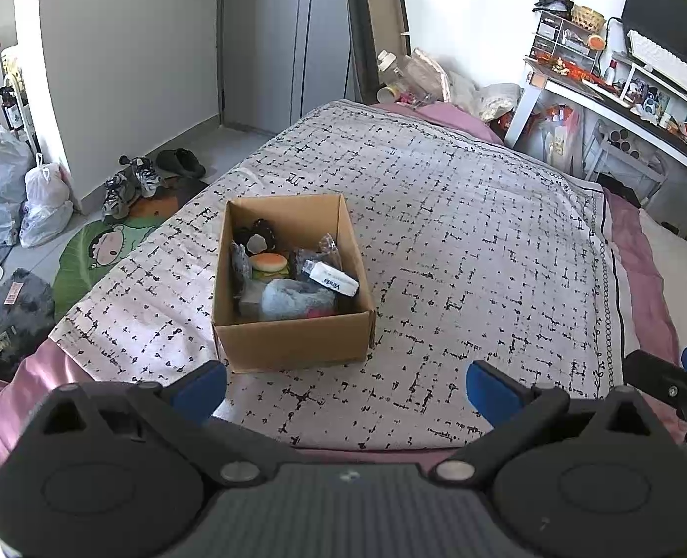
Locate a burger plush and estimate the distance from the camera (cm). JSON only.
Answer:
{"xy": [268, 263], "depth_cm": 44.1}

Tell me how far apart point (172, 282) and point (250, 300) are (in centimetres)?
13.0

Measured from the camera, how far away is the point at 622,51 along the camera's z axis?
2.560 ft

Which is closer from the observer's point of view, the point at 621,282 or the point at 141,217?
the point at 621,282

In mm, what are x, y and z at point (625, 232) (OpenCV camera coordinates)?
(644, -104, 657)

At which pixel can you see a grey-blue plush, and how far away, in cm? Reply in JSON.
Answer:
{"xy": [292, 298], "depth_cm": 36.1}

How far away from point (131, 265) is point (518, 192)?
2.426 ft

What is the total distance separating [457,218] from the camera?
60.6cm

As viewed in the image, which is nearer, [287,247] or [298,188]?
[287,247]

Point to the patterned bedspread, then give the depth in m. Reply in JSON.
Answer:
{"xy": [476, 222], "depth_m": 0.603}

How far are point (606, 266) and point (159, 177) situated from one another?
1485 millimetres

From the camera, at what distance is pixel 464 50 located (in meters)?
1.126

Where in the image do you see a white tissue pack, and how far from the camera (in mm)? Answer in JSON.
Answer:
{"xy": [334, 281], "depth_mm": 382}

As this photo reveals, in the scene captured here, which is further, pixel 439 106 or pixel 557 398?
pixel 439 106

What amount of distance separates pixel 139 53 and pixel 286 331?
4.830ft

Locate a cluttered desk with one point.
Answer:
(649, 109)

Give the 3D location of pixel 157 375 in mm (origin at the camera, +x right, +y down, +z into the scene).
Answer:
(-214, 111, 375)

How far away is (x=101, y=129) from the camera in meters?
1.146

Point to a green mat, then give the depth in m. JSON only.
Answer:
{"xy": [100, 253], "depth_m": 1.095}

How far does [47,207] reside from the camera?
104.0 cm

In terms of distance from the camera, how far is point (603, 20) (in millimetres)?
748

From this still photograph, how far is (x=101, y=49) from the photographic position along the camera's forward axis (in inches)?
37.41

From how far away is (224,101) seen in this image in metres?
1.731
